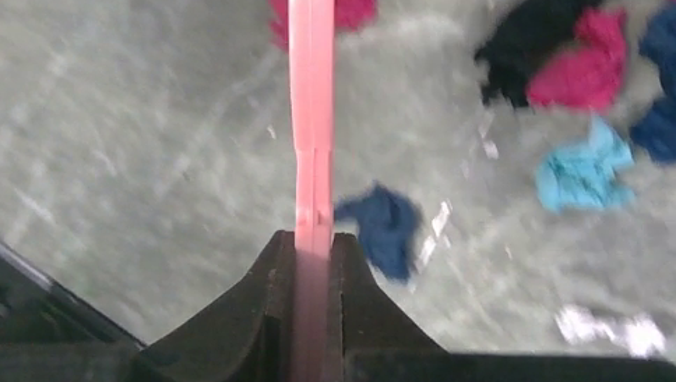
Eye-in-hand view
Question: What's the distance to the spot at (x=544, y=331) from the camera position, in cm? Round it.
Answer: Around 35 centimeters

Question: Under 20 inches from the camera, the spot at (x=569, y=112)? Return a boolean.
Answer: True

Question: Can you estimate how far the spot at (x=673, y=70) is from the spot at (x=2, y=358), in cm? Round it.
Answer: Around 31 centimeters

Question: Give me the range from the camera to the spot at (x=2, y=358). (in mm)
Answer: Around 35 millimeters

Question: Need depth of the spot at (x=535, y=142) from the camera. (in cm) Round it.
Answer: Around 33 centimeters

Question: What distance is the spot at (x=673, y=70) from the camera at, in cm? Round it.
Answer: Around 28 centimeters

